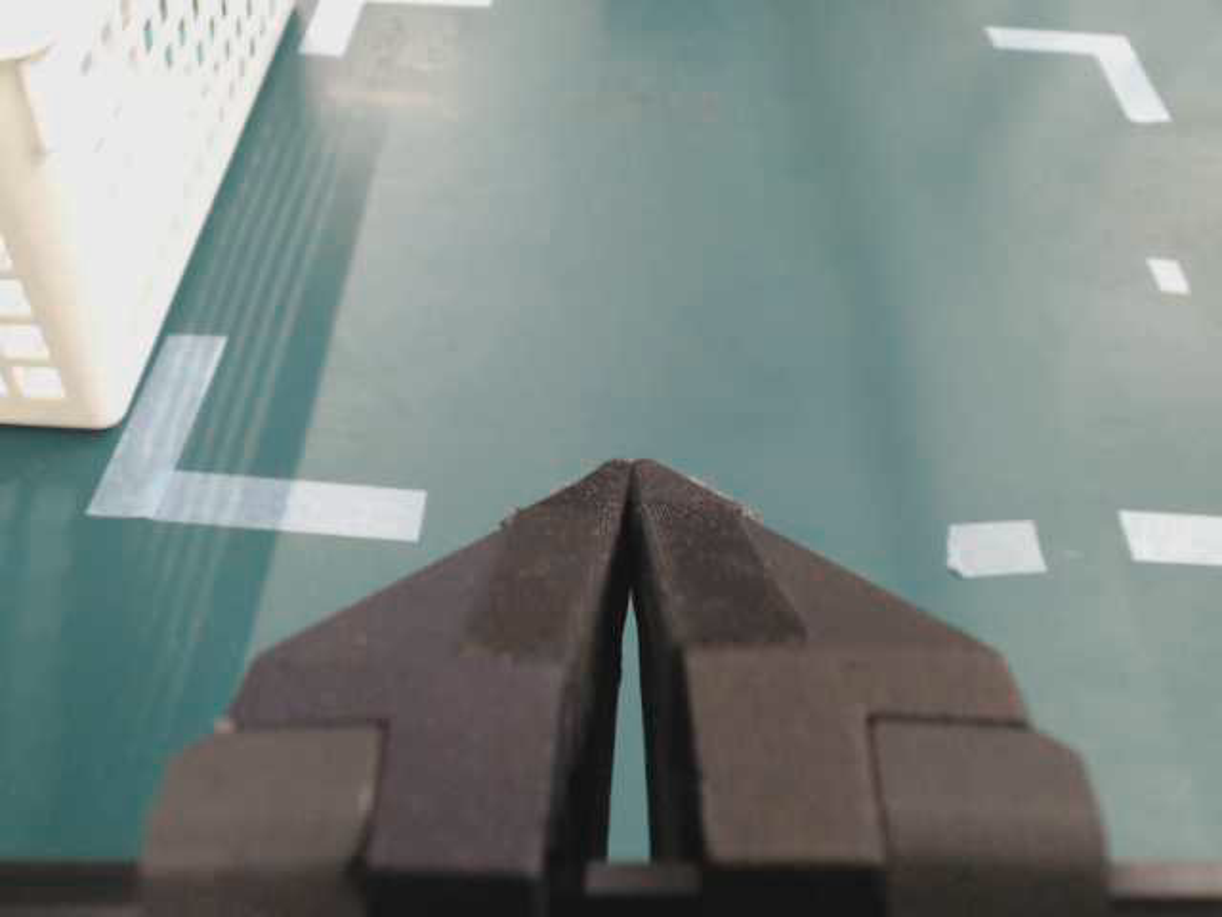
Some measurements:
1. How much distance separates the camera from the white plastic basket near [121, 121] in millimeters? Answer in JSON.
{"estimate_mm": 320}
